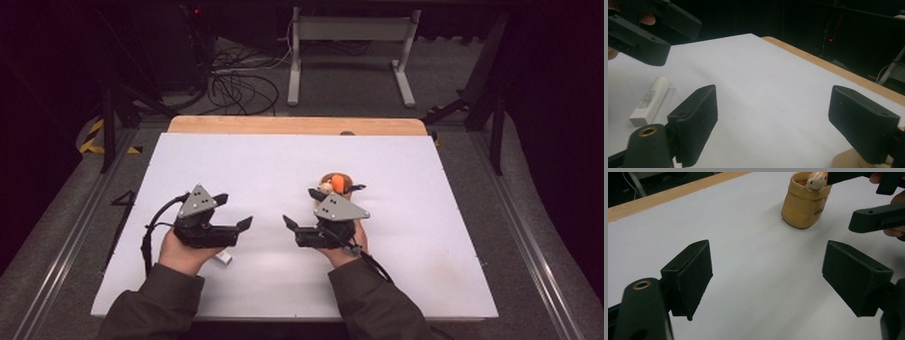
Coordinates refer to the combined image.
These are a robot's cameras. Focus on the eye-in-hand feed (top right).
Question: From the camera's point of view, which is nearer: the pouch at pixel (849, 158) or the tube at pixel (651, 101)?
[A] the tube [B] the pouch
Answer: B

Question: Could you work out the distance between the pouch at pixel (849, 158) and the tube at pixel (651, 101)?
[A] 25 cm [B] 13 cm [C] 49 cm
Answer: A

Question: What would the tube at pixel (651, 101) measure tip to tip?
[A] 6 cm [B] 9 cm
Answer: B

